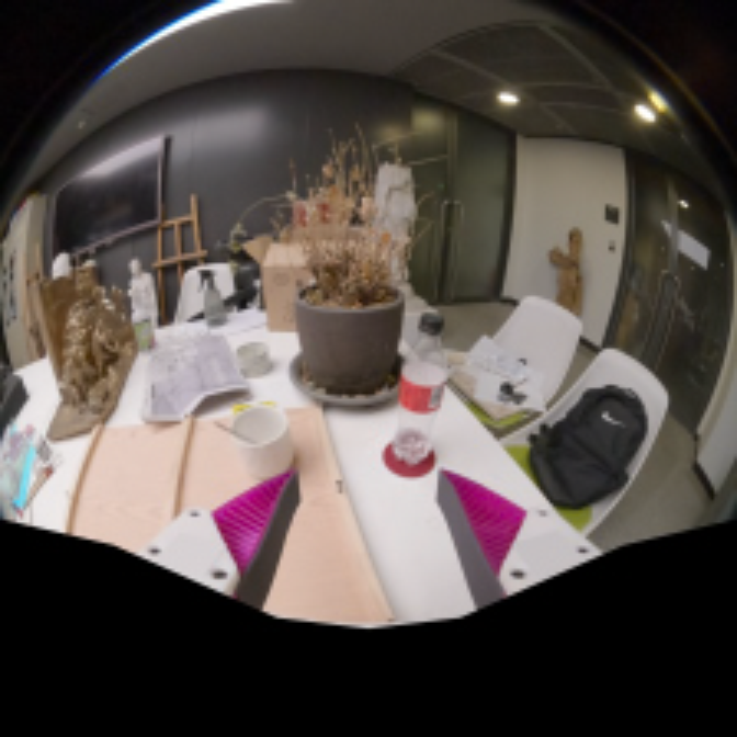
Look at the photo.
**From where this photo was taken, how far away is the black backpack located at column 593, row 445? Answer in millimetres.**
Maybe 632 millimetres.

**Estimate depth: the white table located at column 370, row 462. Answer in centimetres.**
45.4 centimetres, roughly.

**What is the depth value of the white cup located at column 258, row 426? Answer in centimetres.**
Its depth is about 43.2 centimetres.

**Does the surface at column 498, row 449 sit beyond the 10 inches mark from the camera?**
Yes.

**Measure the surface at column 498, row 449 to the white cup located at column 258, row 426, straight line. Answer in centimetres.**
It's about 42.3 centimetres.

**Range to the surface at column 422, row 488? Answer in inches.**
Estimated at 16.1 inches.

